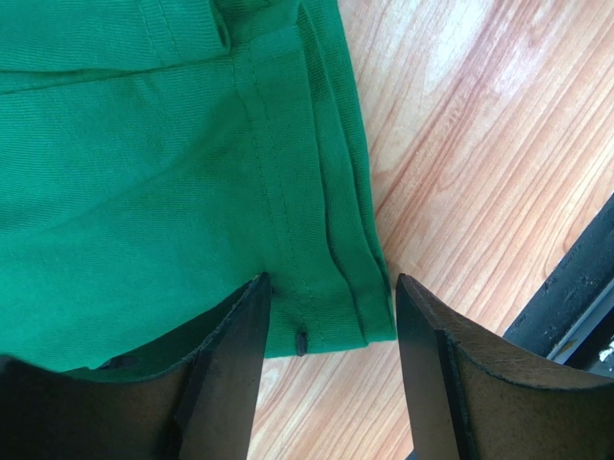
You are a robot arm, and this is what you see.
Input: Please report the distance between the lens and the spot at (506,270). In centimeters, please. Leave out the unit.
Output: 14.7
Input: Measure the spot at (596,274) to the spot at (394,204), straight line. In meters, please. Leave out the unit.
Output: 0.095
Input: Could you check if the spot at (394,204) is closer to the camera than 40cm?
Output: yes
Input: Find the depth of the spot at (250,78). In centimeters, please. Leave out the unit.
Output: 13.0
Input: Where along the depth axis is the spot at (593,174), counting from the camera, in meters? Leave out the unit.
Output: 0.132
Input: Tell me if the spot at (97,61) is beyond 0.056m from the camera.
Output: yes
